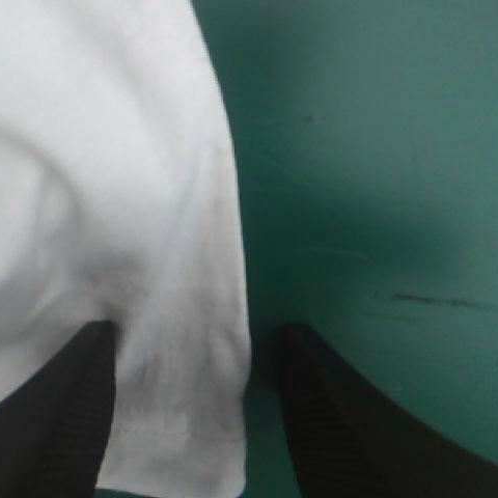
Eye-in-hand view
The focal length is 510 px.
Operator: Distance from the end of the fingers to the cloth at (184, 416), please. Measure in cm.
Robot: 1.4 centimetres
